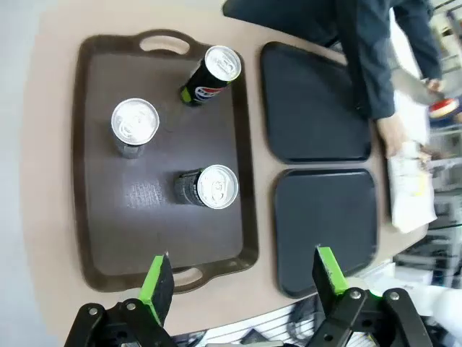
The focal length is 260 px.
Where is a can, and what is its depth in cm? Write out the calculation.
Location: (219, 69)
Edges: (197, 68), (224, 87)
Size in the image = sqrt((224 - 197)**2 + (87 - 68)**2) = 33 px
Actual size ~ 4.4 cm
Distance from the camera = focal length * actual size / size in the image = 260 * 4.4 / 33 = 34.7 cm
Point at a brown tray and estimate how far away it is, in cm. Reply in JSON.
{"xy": [132, 220], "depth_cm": 37.0}
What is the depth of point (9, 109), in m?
0.286
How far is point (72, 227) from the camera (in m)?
0.330
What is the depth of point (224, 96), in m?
0.452
